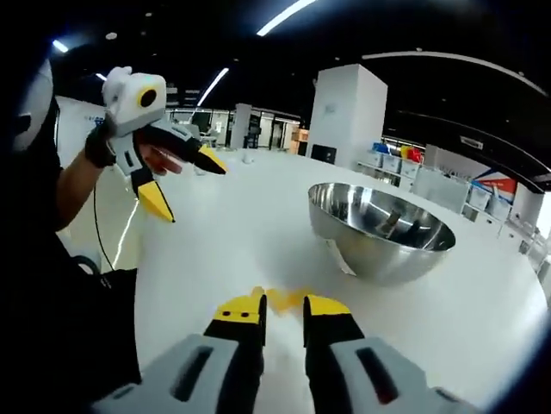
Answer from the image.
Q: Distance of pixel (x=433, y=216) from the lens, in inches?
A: 7.9
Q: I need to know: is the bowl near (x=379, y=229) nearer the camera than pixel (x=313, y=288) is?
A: No
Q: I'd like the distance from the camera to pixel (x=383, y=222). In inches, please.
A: 9.9
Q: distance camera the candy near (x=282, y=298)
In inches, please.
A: 6.6
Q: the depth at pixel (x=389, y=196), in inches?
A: 10.5
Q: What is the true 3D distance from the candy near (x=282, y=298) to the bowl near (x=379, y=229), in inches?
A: 7.0
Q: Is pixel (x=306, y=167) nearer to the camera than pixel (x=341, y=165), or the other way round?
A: pixel (x=306, y=167)
